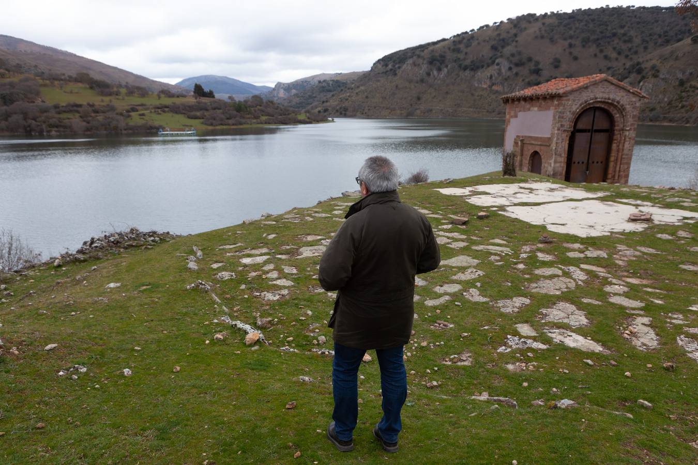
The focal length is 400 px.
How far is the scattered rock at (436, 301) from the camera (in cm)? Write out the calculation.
Edges: (424, 304), (450, 297)
True size ~ 39.7 cm
Size in pixels = sqrt((450 - 424)**2 + (304 - 297)**2) = 27 px
Distance from the camera = focal length * true size / size in pixels = 400 * 39.7 / 27 = 588.1 cm
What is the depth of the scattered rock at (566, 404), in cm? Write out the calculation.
Edges: (553, 406), (577, 403)
True size ~ 21.4 cm
Size in pixels = sqrt((577 - 553)**2 + (406 - 403)**2) = 24 px
Distance from the camera = focal length * true size / size in pixels = 400 * 21.4 / 24 = 356.7 cm
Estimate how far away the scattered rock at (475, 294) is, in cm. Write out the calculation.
Edges: (467, 289), (485, 302)
True size ~ 32.8 cm
Size in pixels = sqrt((485 - 467)**2 + (302 - 289)**2) = 22 px
Distance from the camera = focal length * true size / size in pixels = 400 * 32.8 / 22 = 596.4 cm
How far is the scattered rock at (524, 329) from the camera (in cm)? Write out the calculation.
Edges: (514, 326), (538, 335)
True size ~ 31.7 cm
Size in pixels = sqrt((538 - 514)**2 + (335 - 326)**2) = 26 px
Distance from the camera = focal length * true size / size in pixels = 400 * 31.7 / 26 = 487.7 cm
